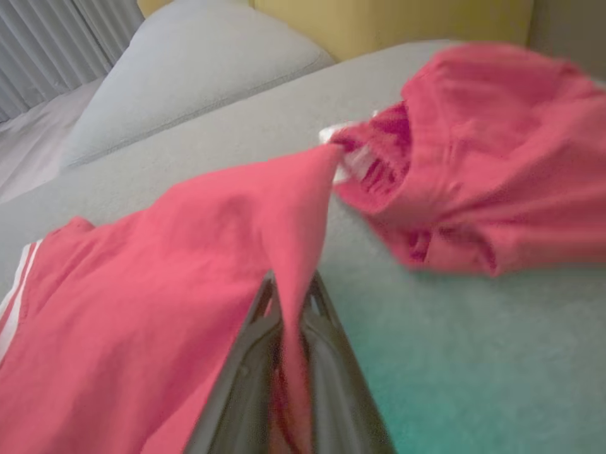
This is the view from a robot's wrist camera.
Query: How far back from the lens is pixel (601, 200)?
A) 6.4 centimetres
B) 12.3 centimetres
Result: B)
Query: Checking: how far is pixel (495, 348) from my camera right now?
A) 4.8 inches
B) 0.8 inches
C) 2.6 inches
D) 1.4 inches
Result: A)
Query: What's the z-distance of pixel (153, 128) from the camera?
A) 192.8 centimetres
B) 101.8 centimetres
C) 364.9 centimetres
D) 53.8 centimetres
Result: D)
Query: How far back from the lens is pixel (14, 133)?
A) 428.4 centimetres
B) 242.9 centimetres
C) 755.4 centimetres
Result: B)
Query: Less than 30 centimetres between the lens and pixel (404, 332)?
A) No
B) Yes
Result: B)
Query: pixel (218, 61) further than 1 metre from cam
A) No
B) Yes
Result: A)
